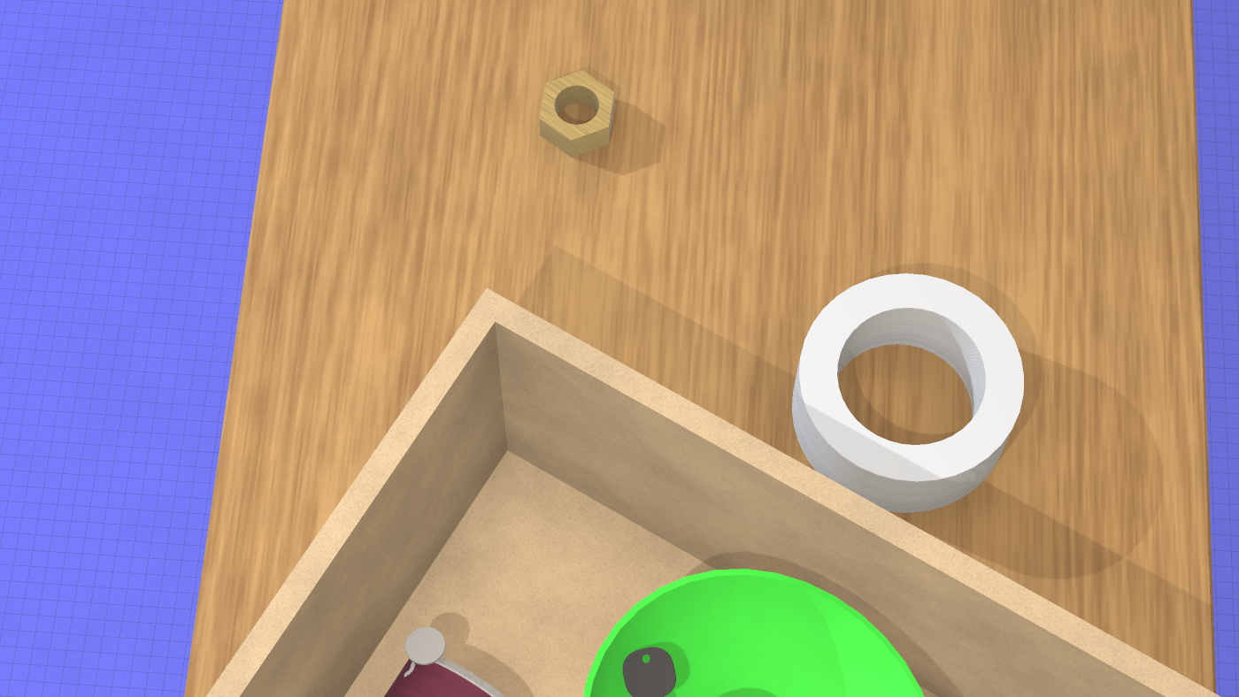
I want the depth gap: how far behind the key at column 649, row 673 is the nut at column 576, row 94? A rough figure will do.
About 0.24 m
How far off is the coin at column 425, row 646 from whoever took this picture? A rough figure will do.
About 1.13 m
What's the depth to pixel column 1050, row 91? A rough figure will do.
About 1.32 m
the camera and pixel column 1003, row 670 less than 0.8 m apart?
Nope
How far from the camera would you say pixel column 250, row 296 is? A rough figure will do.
About 1.27 m
